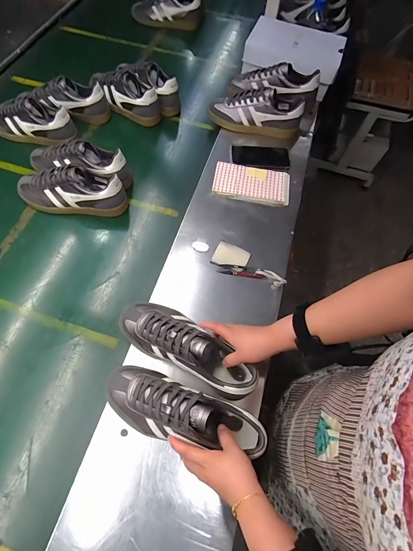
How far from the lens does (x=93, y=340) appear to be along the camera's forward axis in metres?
0.582

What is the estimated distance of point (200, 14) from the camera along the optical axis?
3.580 ft

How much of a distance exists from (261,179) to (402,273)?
500 millimetres

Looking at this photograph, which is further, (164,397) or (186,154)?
(186,154)

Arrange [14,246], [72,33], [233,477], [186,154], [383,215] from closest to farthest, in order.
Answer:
1. [233,477]
2. [14,246]
3. [186,154]
4. [72,33]
5. [383,215]

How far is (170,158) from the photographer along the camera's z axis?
99.6 centimetres

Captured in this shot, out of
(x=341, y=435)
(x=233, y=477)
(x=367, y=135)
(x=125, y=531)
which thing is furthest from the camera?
(x=367, y=135)

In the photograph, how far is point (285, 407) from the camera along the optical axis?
1.788ft

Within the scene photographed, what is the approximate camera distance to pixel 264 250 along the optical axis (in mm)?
665

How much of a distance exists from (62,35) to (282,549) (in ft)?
5.167

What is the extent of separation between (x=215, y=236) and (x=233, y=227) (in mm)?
54

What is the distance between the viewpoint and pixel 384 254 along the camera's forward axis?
170.8 centimetres

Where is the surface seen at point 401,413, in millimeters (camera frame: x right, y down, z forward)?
(136, 97, 208)

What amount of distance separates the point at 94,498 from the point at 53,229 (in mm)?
558

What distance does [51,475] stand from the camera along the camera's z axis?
0.475m

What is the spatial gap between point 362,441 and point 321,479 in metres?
0.160

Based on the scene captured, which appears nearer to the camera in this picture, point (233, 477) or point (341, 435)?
point (341, 435)

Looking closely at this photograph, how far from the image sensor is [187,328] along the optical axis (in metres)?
0.492

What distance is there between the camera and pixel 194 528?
44.3cm

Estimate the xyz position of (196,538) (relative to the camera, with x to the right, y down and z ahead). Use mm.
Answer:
(-16, 400, 438)

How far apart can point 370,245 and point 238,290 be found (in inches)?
55.39

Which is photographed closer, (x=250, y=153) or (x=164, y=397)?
(x=164, y=397)

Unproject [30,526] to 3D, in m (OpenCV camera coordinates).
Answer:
(-0.279, 0.397, 0.444)
